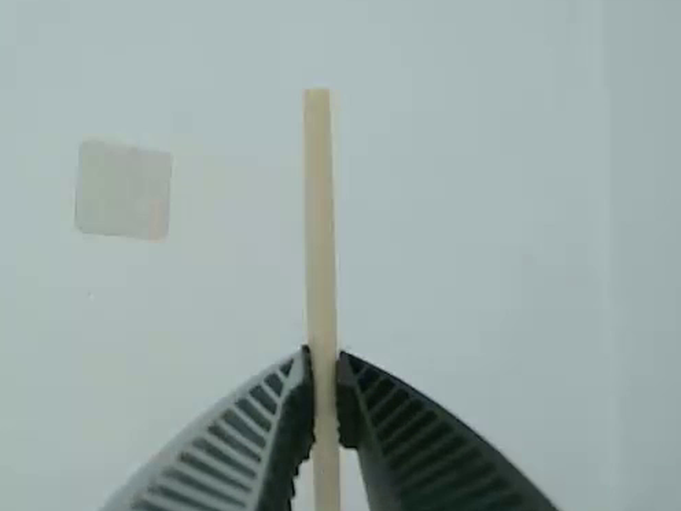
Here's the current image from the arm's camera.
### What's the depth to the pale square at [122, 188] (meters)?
roughly 0.424 meters

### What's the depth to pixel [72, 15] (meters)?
roughly 0.425 meters

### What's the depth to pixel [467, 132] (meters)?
roughly 0.586 meters

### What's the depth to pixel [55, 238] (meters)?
roughly 0.407 meters

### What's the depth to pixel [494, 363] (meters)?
roughly 0.594 meters

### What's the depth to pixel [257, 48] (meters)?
roughly 0.486 meters

